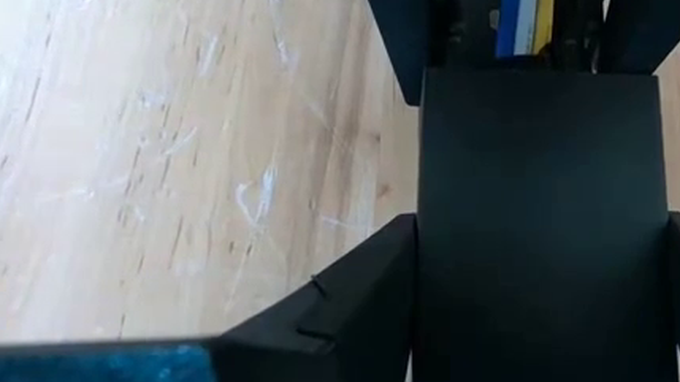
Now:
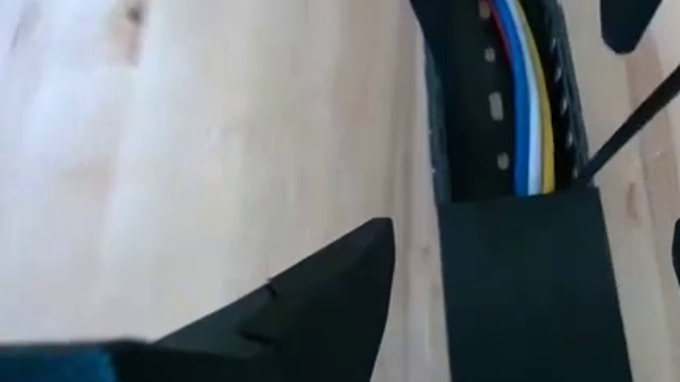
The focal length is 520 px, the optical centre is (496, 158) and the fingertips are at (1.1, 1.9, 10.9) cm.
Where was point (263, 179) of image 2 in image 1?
[176, 31]
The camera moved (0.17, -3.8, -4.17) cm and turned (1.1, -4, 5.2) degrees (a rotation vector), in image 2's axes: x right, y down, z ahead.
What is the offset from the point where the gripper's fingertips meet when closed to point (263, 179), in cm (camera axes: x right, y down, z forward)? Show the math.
Same point in image 1: (176, 31)
Lens distortion: small
Without the rotation = (176, 31) rotated by (-1.1, 4, -5.2) degrees = (216, 73)
Disparity in y = 73 − 179 = -106 px
Pixels from centre = 73 − 158 = -85 px
Depth = (focal length × move down − pixels from centre × move ahead) / disparity = (520 × (-3.8) − (-85) × (-4.17)) / (-106) = (-1976 − 354.45) / (-106) = -2330.45 / (-106) = 22.0 cm
Right of the camera = (x − centre x) × depth / focal length = (263 − 496) × 22.0 / 520 = -9.9 cm
Down from the camera = (y − centre y) × depth / focal length = (179 − 158) × 22.0 / 520 = 0.9 cm
Offset = (right, down, depth) − fingertips = (-9.9, 0.9, 22.0) − (1.1, 1.9, 10.9) = (-11.0, -1.0, 11.1) cm
Between the fingers? no
